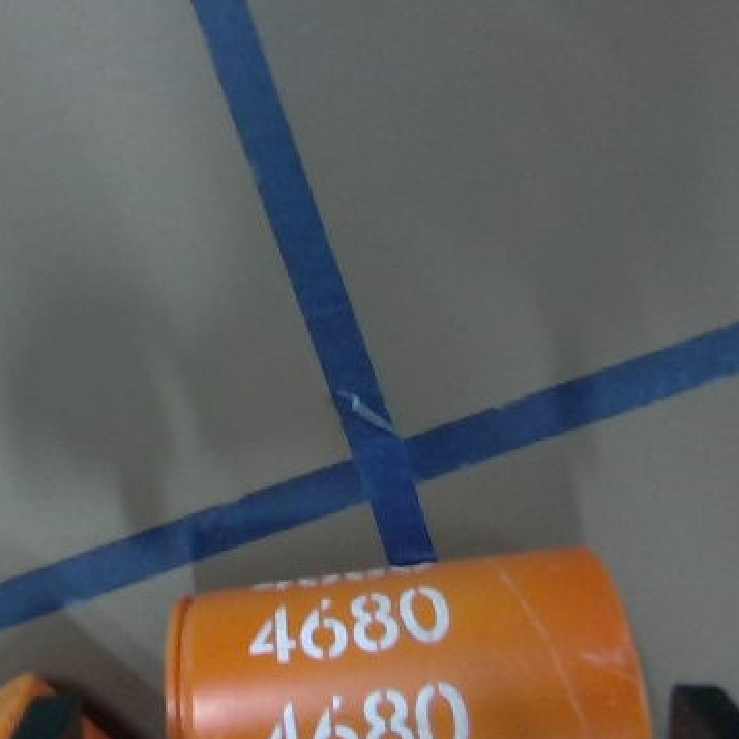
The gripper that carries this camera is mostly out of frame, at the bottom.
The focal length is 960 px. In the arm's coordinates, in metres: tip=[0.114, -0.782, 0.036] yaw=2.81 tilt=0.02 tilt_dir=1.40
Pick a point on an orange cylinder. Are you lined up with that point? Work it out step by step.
Orange cylinder: at (456, 694)
Where the gripper would land: (367, 712)
Error right in the picture: about 0.015 m
Error up in the picture: about 0.003 m
Picture right, in the arm's axes = (cos(yaw), sin(yaw)) = (cos(2.81), sin(2.81)) = (-0.946, 0.326)
Picture up, in the arm's axes = (-sin(yaw), cos(yaw)) = (-0.326, -0.946)
Move = error right * picture right + error up * picture up = 0.015 * (-0.946, 0.326) + 0.003 * (-0.326, -0.946) = (-0.015, 0.002) m
Target = tip + move = (0.114, -0.782) + (-0.015, 0.002) = (0.099, -0.780) m
Distance to move = sqrt((-0.015)^2 + 0.002^2) = 0.015 m
Lined up (within 0.02 m)? 0.015 < 0.02, so yes
